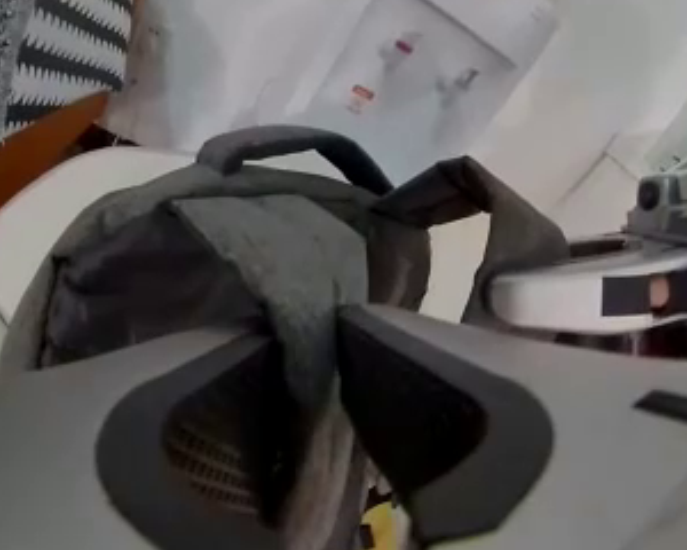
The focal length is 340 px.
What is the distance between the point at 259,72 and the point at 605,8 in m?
0.910

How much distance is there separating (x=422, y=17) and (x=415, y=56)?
5.6 centimetres

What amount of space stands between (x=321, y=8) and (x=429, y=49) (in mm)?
322

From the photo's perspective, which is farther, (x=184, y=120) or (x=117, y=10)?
(x=184, y=120)

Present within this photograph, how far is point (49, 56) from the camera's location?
0.255 m

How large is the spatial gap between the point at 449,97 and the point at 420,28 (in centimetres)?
11.9

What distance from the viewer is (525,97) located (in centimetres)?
78.2

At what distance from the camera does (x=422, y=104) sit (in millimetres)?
462

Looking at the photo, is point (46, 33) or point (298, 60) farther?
point (298, 60)

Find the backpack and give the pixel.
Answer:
(145, 264)

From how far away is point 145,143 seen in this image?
73.2cm

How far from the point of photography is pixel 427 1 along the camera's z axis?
330 millimetres

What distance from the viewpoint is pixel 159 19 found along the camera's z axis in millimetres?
509

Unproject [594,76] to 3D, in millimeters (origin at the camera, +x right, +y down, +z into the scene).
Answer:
(727, -479, 762)

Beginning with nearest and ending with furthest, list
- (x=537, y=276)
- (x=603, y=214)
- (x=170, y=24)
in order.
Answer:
(x=537, y=276), (x=170, y=24), (x=603, y=214)

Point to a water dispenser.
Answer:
(449, 26)

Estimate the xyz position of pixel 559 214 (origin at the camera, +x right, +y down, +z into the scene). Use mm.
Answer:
(759, -164, 1140)

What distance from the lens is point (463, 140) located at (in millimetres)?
516

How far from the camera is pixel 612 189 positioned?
37.67 inches
